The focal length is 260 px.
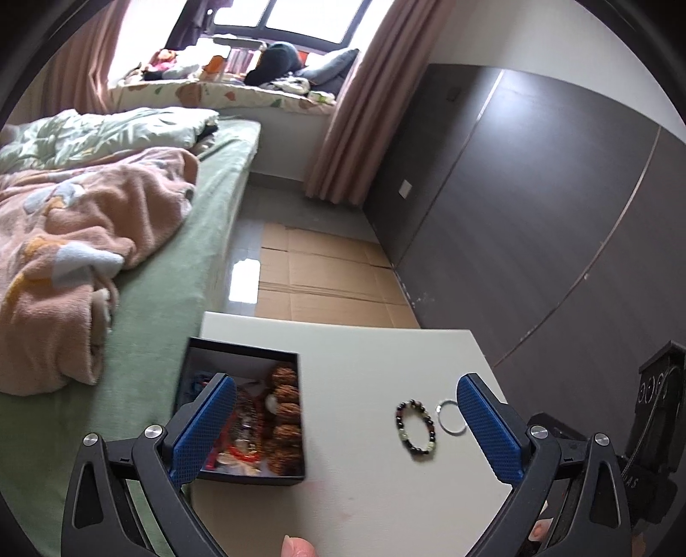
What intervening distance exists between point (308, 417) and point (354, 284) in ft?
3.170

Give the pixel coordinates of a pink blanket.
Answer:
(64, 240)

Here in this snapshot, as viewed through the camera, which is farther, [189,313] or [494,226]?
[494,226]

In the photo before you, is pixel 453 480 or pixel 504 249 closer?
pixel 453 480

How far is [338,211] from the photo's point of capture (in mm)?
1689

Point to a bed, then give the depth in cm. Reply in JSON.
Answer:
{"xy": [172, 279], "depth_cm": 30.7}

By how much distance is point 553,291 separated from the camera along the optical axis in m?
0.574

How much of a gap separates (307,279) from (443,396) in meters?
0.860

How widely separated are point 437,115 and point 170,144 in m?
1.248

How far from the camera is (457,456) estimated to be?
0.266m

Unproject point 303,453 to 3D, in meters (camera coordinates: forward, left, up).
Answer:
(0.170, 0.031, -0.116)

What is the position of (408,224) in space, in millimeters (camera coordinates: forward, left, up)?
(1303, -327, 381)

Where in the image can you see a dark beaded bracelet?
[416, 426]

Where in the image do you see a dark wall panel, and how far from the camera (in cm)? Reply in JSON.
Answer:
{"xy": [536, 214], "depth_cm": 63.2}

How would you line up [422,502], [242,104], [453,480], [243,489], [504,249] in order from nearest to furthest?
[243,489] → [422,502] → [453,480] → [504,249] → [242,104]

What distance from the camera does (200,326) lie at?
0.286 meters

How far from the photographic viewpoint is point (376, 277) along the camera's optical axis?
4.253ft

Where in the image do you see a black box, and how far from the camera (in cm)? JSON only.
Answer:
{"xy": [240, 356], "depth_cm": 22.4}

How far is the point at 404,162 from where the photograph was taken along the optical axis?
136.7 centimetres

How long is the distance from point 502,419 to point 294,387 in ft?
0.544

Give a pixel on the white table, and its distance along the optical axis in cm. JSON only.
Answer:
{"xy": [365, 493], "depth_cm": 20.9}

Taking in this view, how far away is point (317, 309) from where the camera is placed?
1.006m

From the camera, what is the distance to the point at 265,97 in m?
1.168
